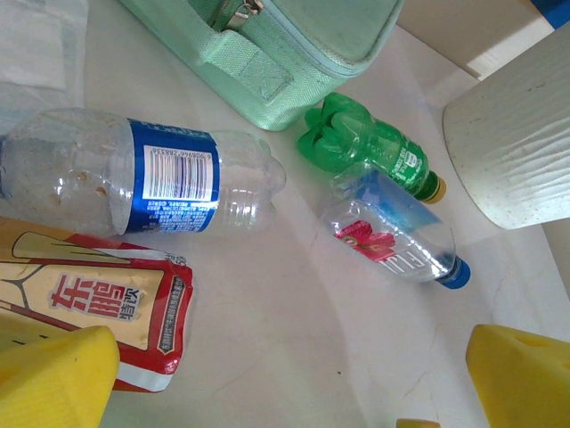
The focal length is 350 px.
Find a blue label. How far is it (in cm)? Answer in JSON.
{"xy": [176, 160], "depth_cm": 16.4}
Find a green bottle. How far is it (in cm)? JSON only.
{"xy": [343, 137], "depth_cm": 27.1}
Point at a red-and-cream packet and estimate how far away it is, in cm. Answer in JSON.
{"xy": [66, 281], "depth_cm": 12.4}
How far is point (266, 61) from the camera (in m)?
0.23
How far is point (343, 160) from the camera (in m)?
0.28
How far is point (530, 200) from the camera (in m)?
0.44
